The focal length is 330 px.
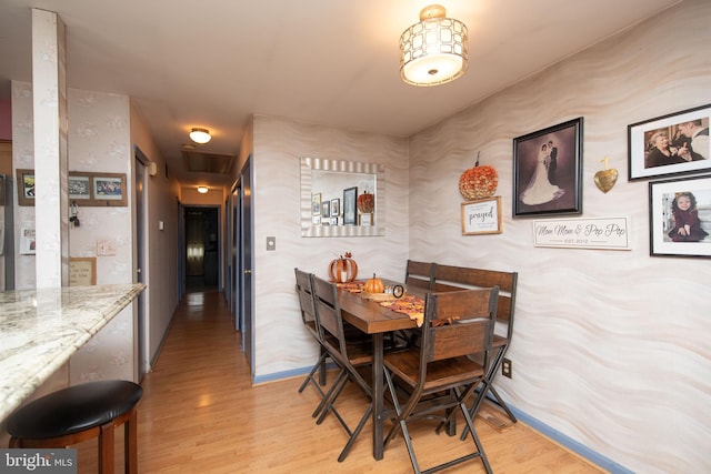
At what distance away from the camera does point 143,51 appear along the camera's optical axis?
1.84 m

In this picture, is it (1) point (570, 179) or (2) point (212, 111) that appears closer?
(1) point (570, 179)

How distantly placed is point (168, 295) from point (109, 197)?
90.4 inches

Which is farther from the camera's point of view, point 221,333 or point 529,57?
point 221,333

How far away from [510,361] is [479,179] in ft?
4.34

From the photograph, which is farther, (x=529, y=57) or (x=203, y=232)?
(x=203, y=232)

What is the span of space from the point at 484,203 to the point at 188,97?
7.80 feet

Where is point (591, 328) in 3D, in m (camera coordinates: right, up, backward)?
(1.31, -0.50, -1.80)

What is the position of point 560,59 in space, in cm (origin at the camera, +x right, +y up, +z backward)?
(121, 105, -193)

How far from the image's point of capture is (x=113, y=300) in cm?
126

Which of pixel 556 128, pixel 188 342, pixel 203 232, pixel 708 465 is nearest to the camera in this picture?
pixel 708 465

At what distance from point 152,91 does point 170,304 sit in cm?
318

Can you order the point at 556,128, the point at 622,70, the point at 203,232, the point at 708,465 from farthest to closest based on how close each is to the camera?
the point at 203,232 → the point at 556,128 → the point at 622,70 → the point at 708,465

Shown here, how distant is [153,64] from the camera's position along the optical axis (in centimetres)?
198

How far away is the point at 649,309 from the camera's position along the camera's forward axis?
1566 mm

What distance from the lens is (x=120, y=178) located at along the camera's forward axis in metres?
2.40

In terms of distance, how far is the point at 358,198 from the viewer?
3211 mm

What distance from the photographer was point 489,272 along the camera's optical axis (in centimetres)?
236

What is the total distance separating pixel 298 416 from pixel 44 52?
96.9 inches

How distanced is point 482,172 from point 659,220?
3.64ft

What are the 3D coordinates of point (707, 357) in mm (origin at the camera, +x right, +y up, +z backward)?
(1499, -516, -1387)

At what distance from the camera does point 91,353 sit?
7.57 feet

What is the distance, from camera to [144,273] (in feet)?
9.76
